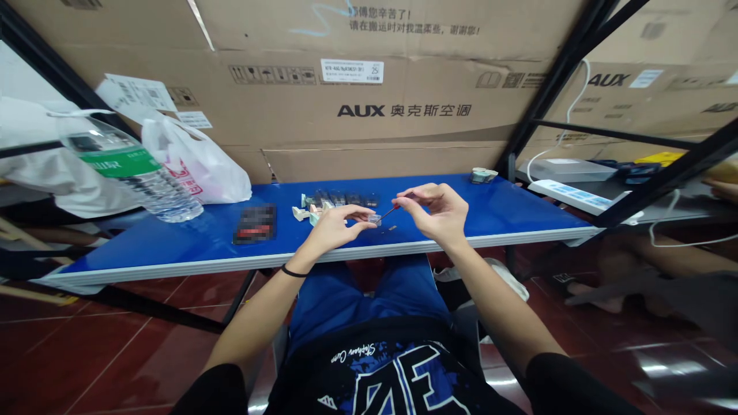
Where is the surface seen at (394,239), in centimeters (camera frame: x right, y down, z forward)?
(4.8, 9.4, 43.3)

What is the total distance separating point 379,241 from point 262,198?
1.354 ft

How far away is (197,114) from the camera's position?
1.567 feet

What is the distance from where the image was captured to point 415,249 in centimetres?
39.0

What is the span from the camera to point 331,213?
0.306 meters

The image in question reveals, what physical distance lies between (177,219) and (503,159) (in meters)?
1.062

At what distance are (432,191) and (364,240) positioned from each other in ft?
0.756

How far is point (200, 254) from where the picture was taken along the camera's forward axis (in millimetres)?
528

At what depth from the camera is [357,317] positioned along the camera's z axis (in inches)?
17.04

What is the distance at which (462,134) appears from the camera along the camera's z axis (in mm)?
627

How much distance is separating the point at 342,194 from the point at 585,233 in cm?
63.3

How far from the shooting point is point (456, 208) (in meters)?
0.243

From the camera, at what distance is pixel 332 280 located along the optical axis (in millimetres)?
524

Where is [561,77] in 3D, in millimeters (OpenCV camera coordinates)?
(505, -470, 497)

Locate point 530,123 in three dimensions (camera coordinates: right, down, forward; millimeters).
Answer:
(503, -364, 591)

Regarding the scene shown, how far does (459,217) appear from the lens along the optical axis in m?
0.251
